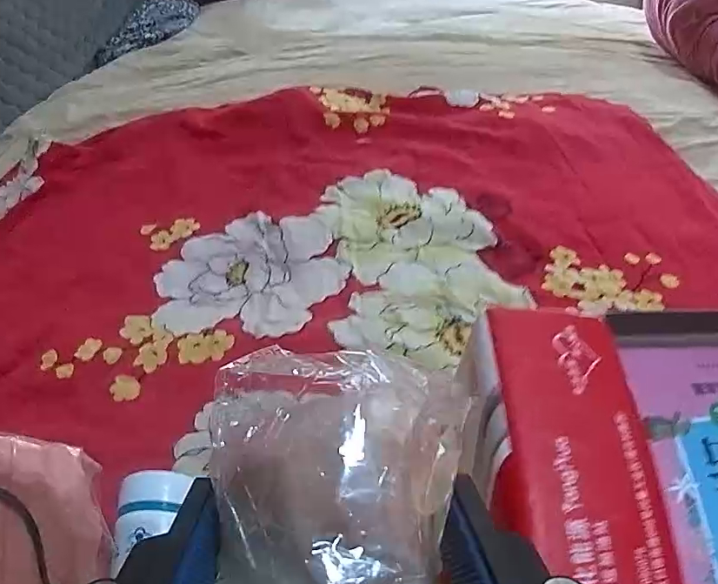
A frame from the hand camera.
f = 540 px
measured depth of pixel (638, 482): 7 inches
z offset pixel (476, 137) from pixel (368, 578): 19 inches
far object pixel (237, 352) vs pixel (190, 61): pixel (190, 61)
viewer distance to pixel (252, 49): 39 inches
distance camera to pixel (436, 9): 48 inches
pixel (190, 61) distance from pixel (476, 137): 27 inches
